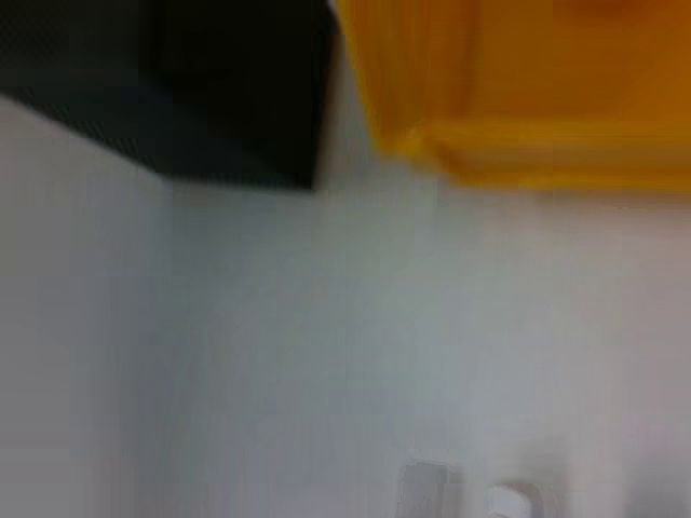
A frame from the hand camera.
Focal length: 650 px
Q1. Which is closest to the camera between the surface at x=646, y=394 and the surface at x=360, y=159?
A1. the surface at x=646, y=394

Q2. Give me the depth of the surface at x=342, y=225. I need it in inches. Round it.
A2. ~10 inches

Q3. the surface at x=97, y=467 or the surface at x=507, y=336 nearer to camera
A3. the surface at x=507, y=336

Q4. From the camera, how far is the surface at x=105, y=101 in inches? Round it.
A4. ~7 inches

Q5. For the log: distance between the surface at x=105, y=101 and the surface at x=360, y=159 in inches? Round it.
A5. ~4 inches

Q6. How far away does the surface at x=455, y=493 sit from the point where this was shot in inches? Round it.
A6. ~9 inches

Q7. Distance from the surface at x=507, y=336 to the surface at x=455, y=493 in inches? Round it.
A7. ~2 inches

